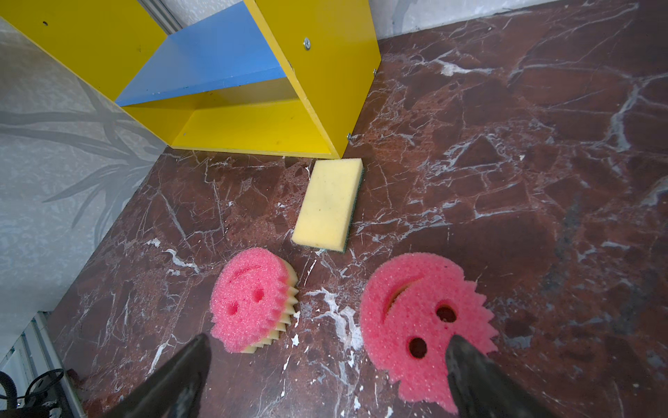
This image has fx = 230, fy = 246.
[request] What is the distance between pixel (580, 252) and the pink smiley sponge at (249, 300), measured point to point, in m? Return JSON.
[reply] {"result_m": 0.306}
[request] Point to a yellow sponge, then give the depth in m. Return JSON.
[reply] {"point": [329, 206], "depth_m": 0.293}
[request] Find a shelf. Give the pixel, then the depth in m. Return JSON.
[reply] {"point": [325, 72], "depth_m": 0.284}
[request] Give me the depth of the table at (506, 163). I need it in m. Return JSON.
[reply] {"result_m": 0.246}
